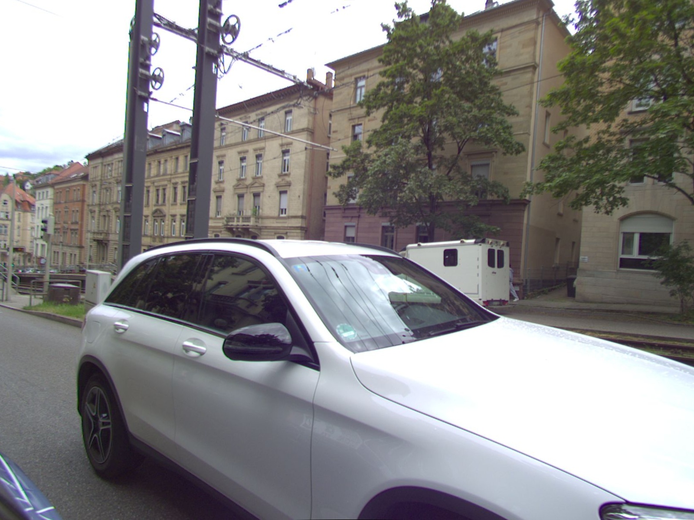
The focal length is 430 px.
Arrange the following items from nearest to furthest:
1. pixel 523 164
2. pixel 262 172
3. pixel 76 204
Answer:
1. pixel 523 164
2. pixel 262 172
3. pixel 76 204

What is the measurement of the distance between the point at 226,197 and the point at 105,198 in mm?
31566

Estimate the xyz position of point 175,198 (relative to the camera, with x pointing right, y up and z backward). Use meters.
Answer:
(-18.70, 6.54, -47.58)

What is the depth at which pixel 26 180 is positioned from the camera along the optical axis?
18307mm

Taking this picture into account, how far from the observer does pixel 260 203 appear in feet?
123

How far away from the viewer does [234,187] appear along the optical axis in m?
40.4

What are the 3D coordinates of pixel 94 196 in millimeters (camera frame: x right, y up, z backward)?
(-37799, 9316, -65371)

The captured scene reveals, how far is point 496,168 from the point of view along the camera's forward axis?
2338cm

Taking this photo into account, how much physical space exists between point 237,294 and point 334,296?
0.91 m

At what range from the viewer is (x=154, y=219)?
50929 mm

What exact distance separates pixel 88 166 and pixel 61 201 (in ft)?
25.9

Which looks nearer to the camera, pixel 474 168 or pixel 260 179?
pixel 474 168

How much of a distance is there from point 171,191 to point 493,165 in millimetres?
37223

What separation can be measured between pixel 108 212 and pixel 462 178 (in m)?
56.1

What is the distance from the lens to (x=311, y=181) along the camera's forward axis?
34.5 metres

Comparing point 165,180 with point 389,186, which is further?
point 165,180

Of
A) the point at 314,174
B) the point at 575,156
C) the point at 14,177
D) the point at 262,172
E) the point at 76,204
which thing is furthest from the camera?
the point at 76,204

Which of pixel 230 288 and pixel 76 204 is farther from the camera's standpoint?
pixel 76 204

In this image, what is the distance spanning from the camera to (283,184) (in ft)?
116

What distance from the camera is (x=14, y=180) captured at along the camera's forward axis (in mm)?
18083

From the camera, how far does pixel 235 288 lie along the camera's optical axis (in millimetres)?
3907

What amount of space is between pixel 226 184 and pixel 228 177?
2.58 ft

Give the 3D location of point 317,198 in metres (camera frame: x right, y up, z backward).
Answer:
(-2.39, 4.85, -35.17)
